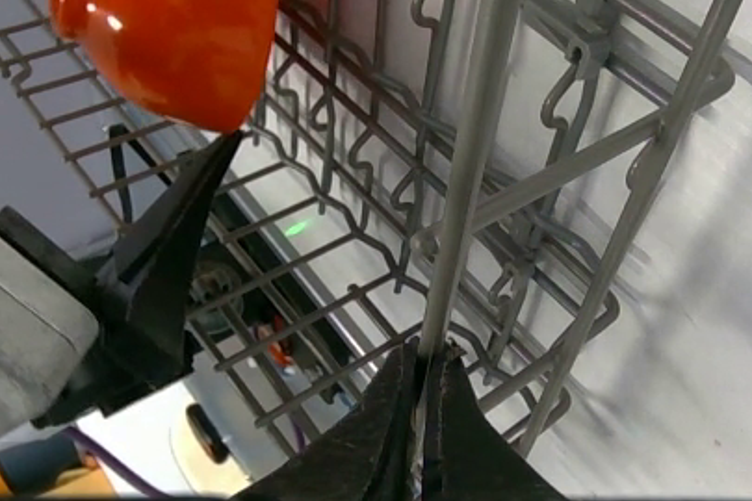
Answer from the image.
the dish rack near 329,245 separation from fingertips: 8.3 inches
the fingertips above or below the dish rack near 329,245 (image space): below
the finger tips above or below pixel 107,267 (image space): below
